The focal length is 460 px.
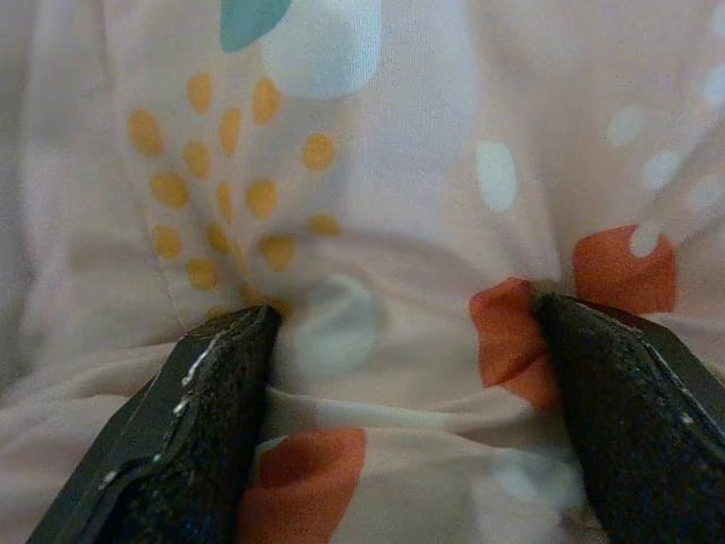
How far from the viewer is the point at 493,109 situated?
0.087 m

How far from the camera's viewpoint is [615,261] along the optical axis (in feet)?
0.311

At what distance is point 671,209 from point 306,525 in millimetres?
91

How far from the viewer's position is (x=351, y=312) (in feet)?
0.296

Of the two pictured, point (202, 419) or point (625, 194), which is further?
point (625, 194)

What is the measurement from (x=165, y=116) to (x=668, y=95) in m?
0.098

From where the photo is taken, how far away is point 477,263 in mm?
90

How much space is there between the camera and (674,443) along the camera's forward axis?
0.062 m

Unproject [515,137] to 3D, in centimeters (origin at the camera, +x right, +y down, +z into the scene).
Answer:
(3.0, -2.7, 8.9)

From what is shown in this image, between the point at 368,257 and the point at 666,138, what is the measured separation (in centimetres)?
6.2

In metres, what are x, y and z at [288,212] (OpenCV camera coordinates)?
(-0.014, -0.011, 0.087)

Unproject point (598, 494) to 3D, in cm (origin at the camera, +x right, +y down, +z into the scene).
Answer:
(4.1, 3.9, 7.9)

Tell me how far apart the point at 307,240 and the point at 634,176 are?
67 mm

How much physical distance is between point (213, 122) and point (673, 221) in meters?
0.093

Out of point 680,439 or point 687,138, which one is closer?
point 680,439

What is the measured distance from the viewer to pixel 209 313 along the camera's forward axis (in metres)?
0.099

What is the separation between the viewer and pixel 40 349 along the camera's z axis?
9.7cm

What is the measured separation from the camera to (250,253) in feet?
0.302

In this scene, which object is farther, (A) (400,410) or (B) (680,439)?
(A) (400,410)

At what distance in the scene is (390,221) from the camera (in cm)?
8.6

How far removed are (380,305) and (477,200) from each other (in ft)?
0.091
